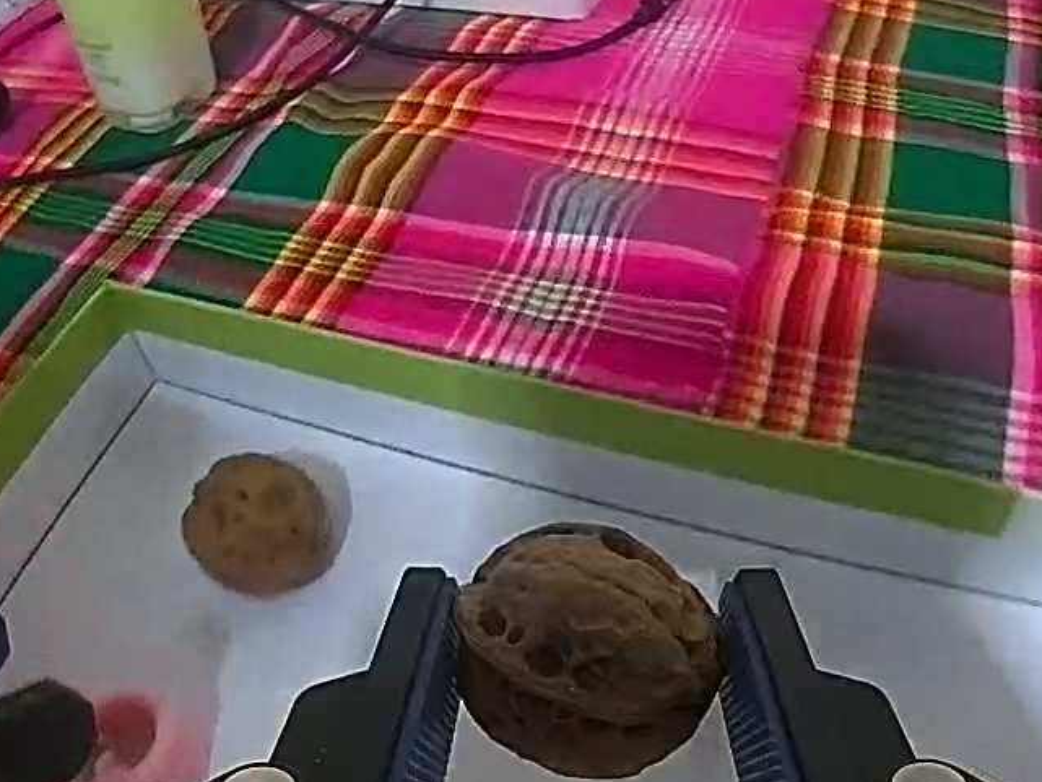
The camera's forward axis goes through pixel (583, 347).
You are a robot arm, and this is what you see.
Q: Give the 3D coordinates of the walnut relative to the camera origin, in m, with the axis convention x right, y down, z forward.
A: 0.001, 0.033, 0.102
